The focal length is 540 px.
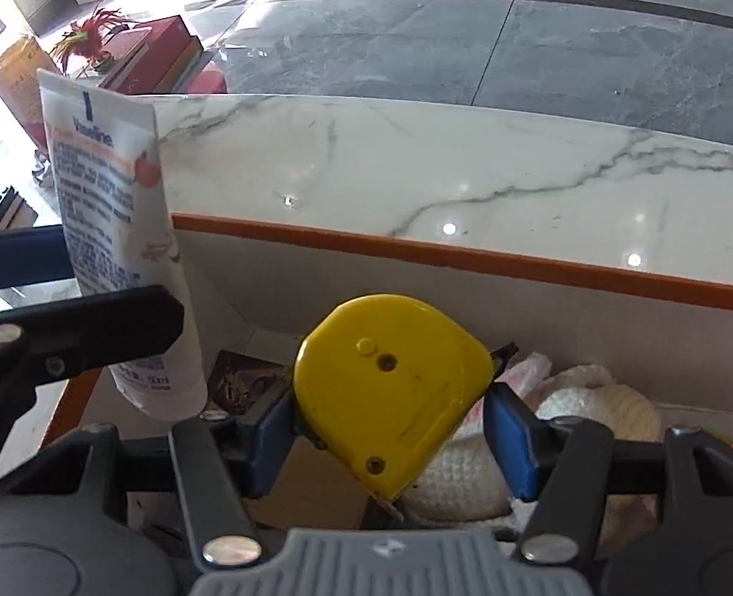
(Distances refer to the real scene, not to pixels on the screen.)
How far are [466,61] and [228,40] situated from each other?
0.742 m

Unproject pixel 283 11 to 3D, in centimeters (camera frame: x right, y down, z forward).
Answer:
(-25.0, -81.7, 139.3)

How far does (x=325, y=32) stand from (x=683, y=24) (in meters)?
0.882

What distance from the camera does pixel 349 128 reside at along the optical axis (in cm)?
41.2

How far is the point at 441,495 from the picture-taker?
21.3 centimetres

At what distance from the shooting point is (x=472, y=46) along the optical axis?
107.8 centimetres

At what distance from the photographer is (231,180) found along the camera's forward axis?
0.415 meters

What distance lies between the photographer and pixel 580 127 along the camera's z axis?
0.353m

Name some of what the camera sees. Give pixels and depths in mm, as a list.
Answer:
- orange-rimmed box (619, 280): 167 mm
- yellow tape measure (394, 385): 130 mm
- counter (546, 168): 342 mm

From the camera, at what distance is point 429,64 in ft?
3.554

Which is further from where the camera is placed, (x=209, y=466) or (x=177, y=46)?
(x=177, y=46)

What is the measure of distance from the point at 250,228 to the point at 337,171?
0.590ft

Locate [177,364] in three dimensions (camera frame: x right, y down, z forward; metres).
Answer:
(-0.056, 0.020, 0.155)

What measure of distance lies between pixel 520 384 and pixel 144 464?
0.147m

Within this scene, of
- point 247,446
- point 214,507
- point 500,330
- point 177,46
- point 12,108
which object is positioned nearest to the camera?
point 214,507

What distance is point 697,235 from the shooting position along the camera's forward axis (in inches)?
11.28

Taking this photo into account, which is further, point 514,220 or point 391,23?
point 391,23

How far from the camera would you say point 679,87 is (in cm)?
87.3
